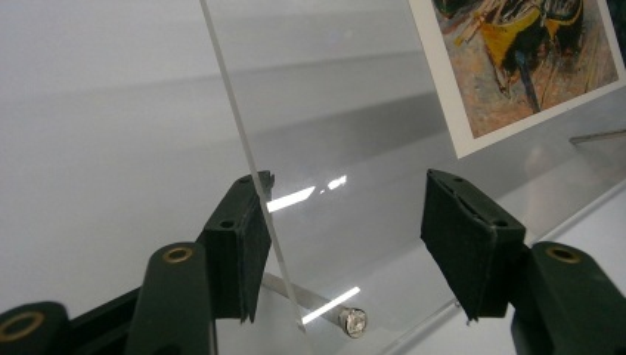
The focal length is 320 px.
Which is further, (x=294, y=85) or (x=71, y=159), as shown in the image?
(x=294, y=85)

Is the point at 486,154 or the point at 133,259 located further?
the point at 486,154

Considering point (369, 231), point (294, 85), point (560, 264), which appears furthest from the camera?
point (294, 85)

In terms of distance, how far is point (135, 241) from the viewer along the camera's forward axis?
0.470ft

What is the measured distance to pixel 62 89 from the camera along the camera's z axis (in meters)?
0.181

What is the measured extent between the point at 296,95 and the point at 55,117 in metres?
0.141

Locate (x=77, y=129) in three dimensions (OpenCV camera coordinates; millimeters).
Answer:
(-125, -26, 169)

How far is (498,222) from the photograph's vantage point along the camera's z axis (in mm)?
72

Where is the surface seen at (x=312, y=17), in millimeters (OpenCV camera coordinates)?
(-1, -151, 300)

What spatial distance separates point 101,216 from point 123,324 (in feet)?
0.336

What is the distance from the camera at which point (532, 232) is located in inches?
8.37

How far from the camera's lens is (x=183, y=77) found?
0.211 metres

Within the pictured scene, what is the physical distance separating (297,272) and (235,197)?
0.079m

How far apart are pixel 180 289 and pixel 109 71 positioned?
0.638 ft

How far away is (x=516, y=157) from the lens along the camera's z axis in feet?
0.842

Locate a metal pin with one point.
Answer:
(353,323)

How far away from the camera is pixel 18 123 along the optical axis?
16.2 centimetres

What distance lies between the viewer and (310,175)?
0.191 meters
